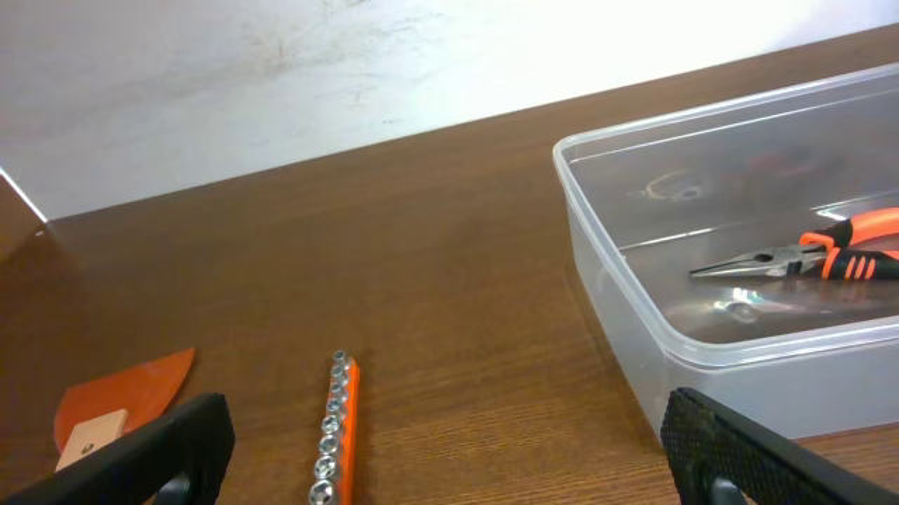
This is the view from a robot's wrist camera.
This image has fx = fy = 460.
Relative to the jaws, the side-to-side position of the pliers is 239 mm to the right.
The pliers appear at a camera distance of 292 mm.
Seen from the wrist camera, the container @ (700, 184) is offset from the fingertips by 175 mm to the right.
